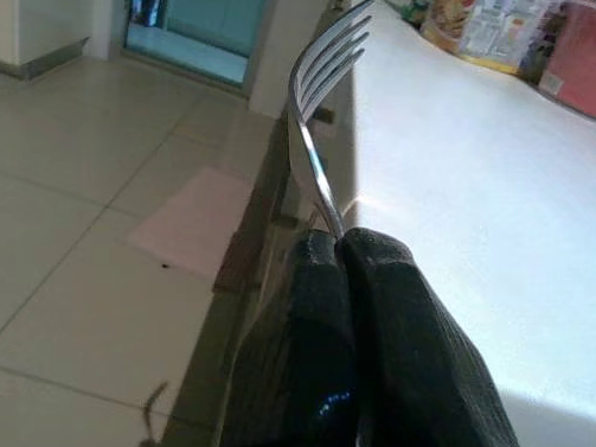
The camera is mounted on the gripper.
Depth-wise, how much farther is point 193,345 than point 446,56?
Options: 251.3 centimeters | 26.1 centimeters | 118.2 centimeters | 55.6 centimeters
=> 55.6 centimeters
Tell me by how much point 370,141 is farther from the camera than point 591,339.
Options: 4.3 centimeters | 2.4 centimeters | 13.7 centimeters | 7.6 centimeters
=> 7.6 centimeters
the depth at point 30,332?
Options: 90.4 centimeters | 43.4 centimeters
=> 90.4 centimeters
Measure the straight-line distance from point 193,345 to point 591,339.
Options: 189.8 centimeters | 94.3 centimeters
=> 94.3 centimeters
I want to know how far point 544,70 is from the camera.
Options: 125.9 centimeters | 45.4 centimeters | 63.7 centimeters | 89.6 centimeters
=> 45.4 centimeters
